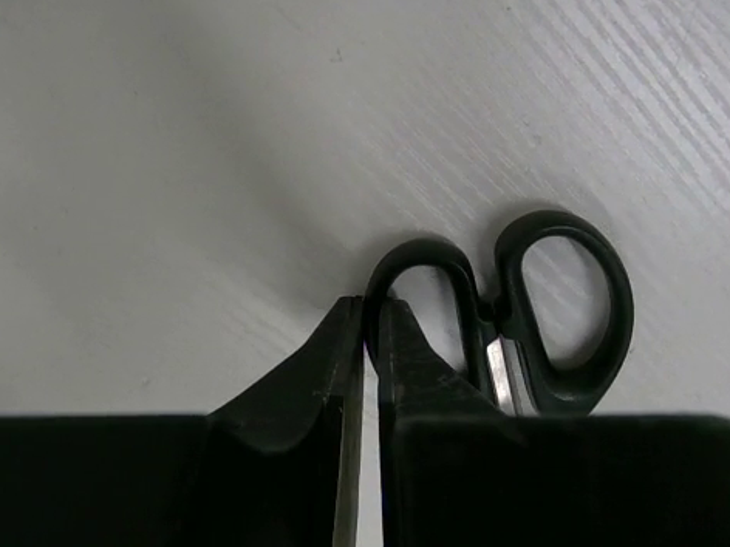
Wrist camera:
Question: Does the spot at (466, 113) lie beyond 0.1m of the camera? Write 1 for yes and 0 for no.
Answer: 1

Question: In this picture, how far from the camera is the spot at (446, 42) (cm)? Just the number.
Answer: 12.2

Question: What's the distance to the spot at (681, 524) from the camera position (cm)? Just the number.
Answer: 3.0

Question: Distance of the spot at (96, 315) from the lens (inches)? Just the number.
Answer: 6.1

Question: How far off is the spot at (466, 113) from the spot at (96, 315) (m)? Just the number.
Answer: 0.102

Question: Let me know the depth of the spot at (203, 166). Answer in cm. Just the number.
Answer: 13.6

